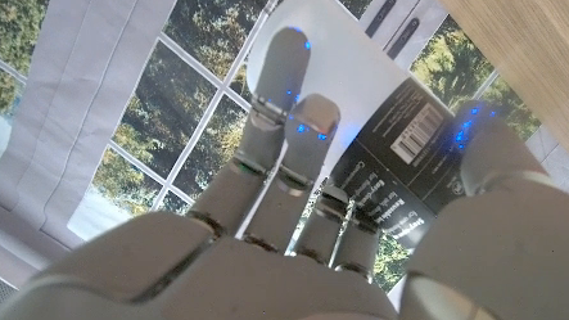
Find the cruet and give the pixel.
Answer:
(358, 100)

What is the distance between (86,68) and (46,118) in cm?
12.0

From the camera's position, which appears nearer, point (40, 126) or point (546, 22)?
point (546, 22)

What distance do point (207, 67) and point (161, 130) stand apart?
13.2 cm

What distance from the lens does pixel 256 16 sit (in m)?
0.466

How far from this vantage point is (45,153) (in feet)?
1.966

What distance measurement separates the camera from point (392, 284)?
0.513 metres

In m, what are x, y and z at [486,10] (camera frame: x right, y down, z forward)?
(0.245, -0.167, 0.329)

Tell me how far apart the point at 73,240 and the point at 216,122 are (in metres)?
0.377

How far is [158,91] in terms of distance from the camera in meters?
0.526

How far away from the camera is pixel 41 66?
559mm

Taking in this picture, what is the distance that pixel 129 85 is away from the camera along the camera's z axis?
21.03 inches

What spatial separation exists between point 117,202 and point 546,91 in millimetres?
717

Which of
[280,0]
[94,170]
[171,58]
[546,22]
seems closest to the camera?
[546,22]

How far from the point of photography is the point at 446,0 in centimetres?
38.7

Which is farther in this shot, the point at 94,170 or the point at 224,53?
the point at 94,170

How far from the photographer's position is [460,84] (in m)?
0.425

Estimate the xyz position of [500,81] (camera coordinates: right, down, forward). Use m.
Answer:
(0.340, -0.115, 0.415)
